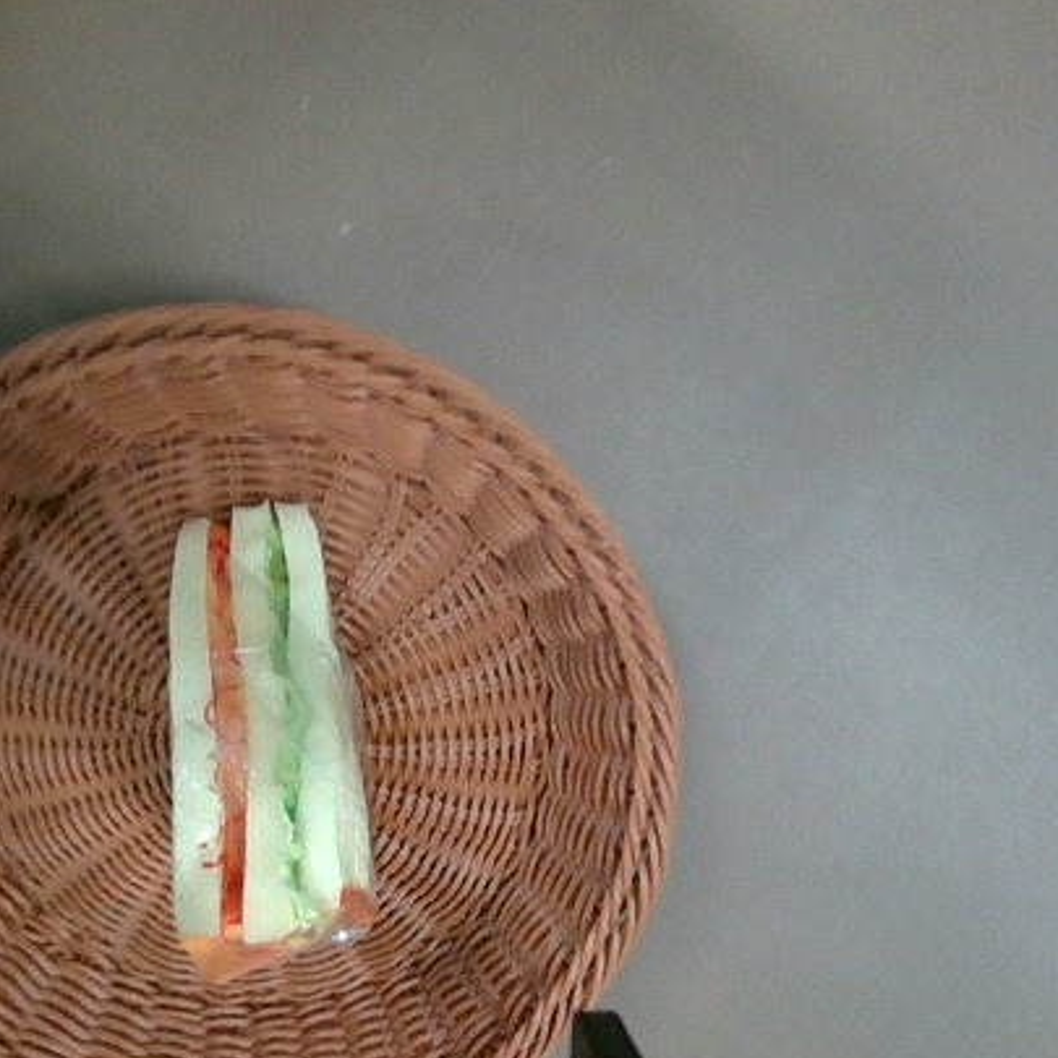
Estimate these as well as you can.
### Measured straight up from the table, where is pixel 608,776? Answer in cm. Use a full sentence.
Measured up from the table, pixel 608,776 is at 3.9 centimetres.

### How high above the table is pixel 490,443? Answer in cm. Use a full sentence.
Relative to the table, the height of pixel 490,443 is 5.4 centimetres.

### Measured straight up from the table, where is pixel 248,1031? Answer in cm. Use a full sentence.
Pixel 248,1031 is 2.2 centimetres above the table.

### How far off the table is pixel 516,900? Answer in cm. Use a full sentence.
Relative to the table, the height of pixel 516,900 is 1.9 centimetres.

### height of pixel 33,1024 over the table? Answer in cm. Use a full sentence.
Pixel 33,1024 is 4.0 centimetres above the table.

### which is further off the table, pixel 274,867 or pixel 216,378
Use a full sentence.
The one that's higher is pixel 274,867.

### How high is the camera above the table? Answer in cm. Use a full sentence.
The lens's height over the table is 36.6 centimetres.

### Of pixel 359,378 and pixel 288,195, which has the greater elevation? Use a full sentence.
The one that's higher is pixel 359,378.

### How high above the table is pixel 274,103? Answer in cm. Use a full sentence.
Pixel 274,103 is 0.0 centimetres above the table.

